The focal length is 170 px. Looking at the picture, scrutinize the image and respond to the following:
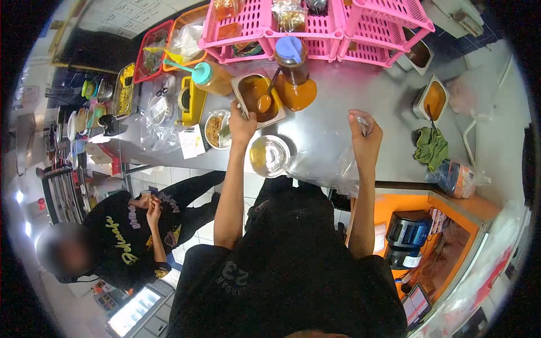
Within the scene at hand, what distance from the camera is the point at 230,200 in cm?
37.5

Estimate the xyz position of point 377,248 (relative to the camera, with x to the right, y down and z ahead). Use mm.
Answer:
(437, 333, 565)

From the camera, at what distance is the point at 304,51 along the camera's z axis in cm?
33.7

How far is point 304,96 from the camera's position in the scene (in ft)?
1.739

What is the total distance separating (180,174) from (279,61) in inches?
66.62

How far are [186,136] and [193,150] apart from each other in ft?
0.190

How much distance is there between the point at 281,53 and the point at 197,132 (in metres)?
0.401

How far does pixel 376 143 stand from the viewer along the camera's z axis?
0.303m

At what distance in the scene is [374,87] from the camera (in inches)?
21.98

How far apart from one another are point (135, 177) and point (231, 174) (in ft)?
7.704

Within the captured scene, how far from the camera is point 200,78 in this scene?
36.9 cm

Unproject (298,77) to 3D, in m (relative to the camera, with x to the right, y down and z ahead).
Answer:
(0.085, -0.283, 0.489)

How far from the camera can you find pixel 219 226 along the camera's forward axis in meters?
0.362

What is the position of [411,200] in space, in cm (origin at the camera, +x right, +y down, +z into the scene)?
(53.8, 12.7, 49.8)

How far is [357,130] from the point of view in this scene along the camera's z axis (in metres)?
0.324

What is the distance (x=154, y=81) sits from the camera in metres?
0.563

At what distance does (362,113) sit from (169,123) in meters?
0.655
